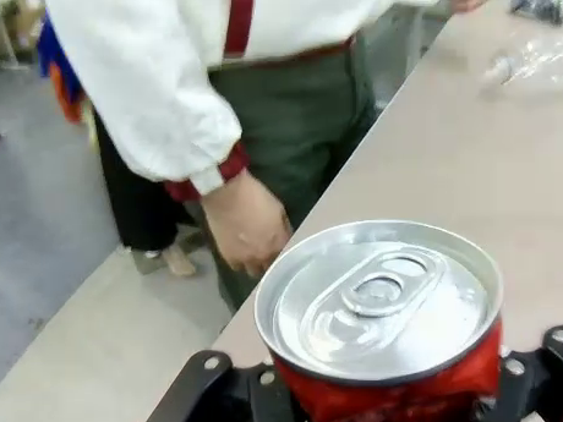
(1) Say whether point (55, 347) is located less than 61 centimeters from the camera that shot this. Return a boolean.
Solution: False
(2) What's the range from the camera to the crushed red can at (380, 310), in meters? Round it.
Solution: 0.11 meters.
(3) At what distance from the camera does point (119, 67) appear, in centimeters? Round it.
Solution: 36 centimeters.
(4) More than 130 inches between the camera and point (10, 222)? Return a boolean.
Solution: False
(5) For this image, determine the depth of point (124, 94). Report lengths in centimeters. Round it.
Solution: 38 centimeters.
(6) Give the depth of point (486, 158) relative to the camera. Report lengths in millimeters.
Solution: 424 millimeters.
